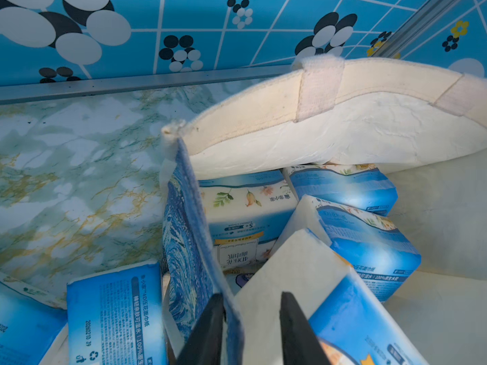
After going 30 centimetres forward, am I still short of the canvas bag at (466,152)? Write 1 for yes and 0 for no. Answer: 0
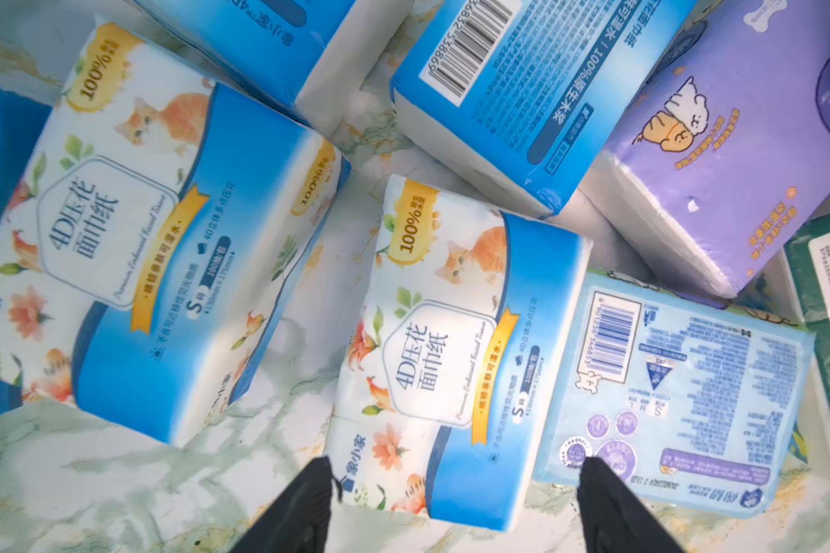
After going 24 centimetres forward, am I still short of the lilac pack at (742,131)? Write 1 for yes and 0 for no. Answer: 0
